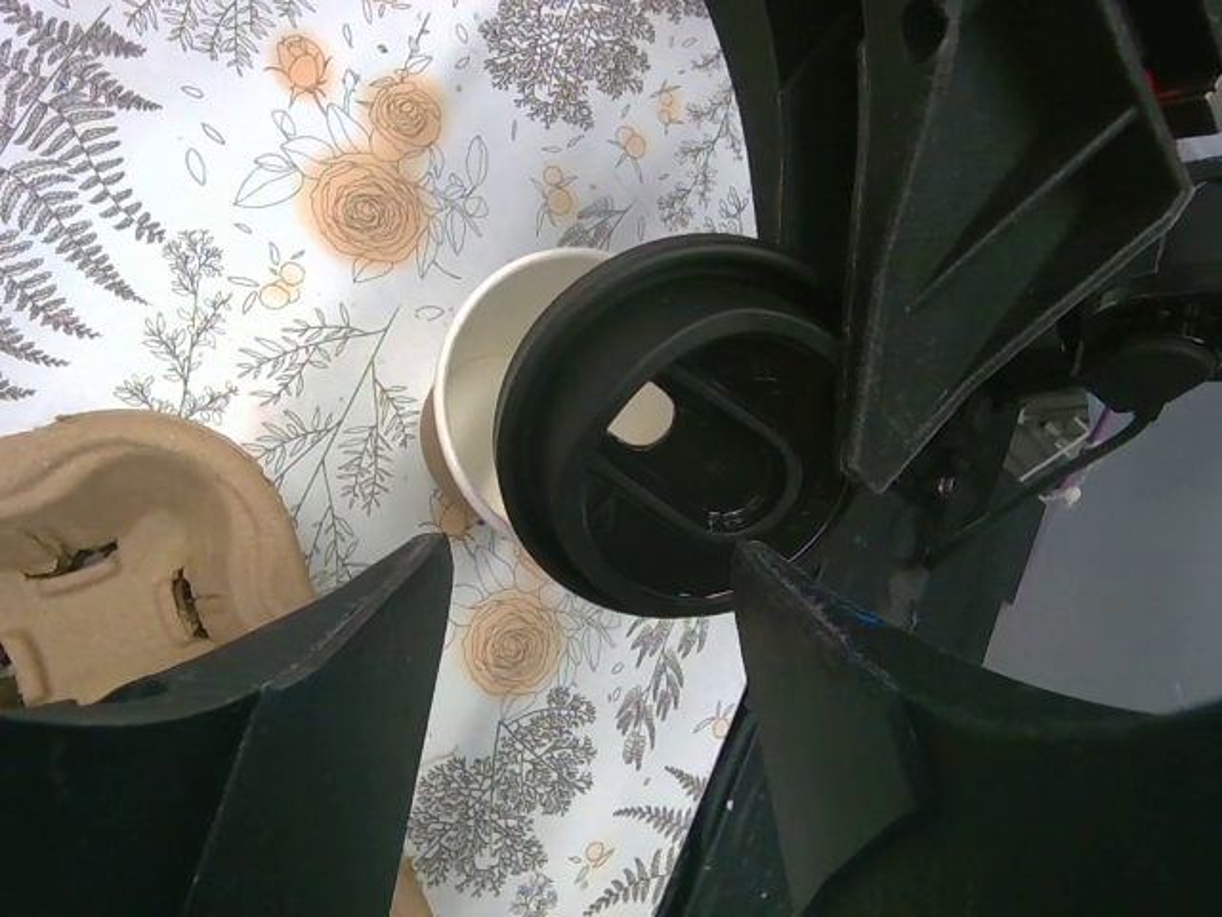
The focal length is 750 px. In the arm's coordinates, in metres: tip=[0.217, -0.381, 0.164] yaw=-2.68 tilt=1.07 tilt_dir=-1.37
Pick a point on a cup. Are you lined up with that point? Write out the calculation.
Cup: pixel (506, 304)
Going straight down, the gripper lands at: (586, 556)
Offset right in the image ≈ -0.001 m
Offset up in the image ≈ 0.069 m
Image right, in the arm's axes = (cos(yaw), sin(yaw)) = (cos(-2.68), sin(-2.68)) = (-0.895, -0.445)
Image up, in the arm's axes = (-sin(yaw), cos(yaw)) = (0.445, -0.895)
Move = offset right × image right + offset up × image up = -0.001 × (-0.895, -0.445) + 0.069 × (0.445, -0.895) = (0.032, -0.061) m
Goal = tip + move = (0.217, -0.381) + (0.032, -0.061) = (0.249, -0.442) m
Length of the move = √(0.032² + (-0.061)²) = 0.069 m
Lined up (within 0.02 m)? 0.069 ≥ 0.02, so no
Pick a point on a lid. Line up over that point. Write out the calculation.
Lid: pixel (715, 319)
Going straight down, the gripper lands at: (586, 556)
Offset right in the image ≈ 0.012 m
Offset up in the image ≈ 0.042 m
Image right, in the arm's axes = (cos(yaw), sin(yaw)) = (cos(-2.68), sin(-2.68)) = (-0.895, -0.445)
Image up, in the arm's axes = (-sin(yaw), cos(yaw)) = (0.445, -0.895)
Move = offset right × image right + offset up × image up = 0.012 × (-0.895, -0.445) + 0.042 × (0.445, -0.895) = (0.008, -0.043) m
Goal = tip + move = (0.217, -0.381) + (0.008, -0.043) = (0.225, -0.424) m
Length of the move = √(0.008² + (-0.043)²) = 0.044 m
Lined up to begin with (within 0.02 m)? 0.044 ≥ 0.02, so no
